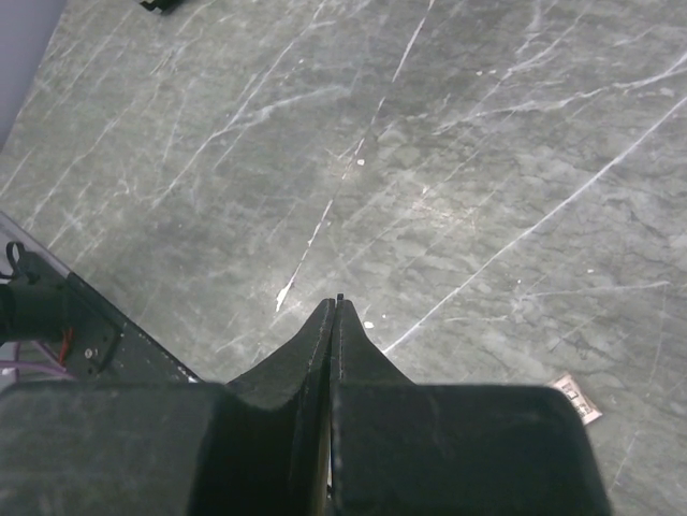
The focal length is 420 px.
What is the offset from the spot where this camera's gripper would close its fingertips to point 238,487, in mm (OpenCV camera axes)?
(-5, 3, -110)

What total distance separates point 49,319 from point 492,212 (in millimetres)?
474

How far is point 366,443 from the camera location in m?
0.031

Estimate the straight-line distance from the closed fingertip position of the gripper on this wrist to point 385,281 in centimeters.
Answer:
20.7

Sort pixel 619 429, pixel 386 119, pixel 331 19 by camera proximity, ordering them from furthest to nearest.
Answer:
pixel 331 19 → pixel 386 119 → pixel 619 429

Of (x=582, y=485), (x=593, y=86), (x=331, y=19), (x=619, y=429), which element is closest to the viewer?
(x=582, y=485)

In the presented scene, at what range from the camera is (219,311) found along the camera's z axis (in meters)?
0.413

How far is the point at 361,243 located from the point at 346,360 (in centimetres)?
28.0

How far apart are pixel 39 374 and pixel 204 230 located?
11.18 inches

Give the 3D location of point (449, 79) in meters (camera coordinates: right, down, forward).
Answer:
(0.082, -0.149, 0.354)

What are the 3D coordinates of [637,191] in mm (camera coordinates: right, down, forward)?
(200, -45, 293)

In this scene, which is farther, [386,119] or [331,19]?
[331,19]

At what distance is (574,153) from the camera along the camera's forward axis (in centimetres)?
31.1

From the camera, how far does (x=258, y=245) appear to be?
1.332 ft

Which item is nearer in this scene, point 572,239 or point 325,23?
point 572,239

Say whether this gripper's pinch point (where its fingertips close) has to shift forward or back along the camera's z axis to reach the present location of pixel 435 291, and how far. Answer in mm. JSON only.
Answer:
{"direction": "forward", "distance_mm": 188}

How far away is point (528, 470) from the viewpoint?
0.097 feet

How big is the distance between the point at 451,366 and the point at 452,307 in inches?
1.75

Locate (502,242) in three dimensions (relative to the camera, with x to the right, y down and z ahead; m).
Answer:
(0.116, -0.010, 0.322)

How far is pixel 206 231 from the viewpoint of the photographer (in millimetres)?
432

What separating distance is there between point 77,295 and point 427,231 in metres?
0.407

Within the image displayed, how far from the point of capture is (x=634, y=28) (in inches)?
12.04

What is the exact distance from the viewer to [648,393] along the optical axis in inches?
10.88

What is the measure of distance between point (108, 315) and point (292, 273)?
23.5 centimetres

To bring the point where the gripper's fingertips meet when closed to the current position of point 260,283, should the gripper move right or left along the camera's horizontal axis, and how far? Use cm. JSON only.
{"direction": "left", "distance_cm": 8.1}

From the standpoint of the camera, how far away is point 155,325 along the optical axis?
44.3 cm

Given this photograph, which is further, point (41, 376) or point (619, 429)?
point (41, 376)
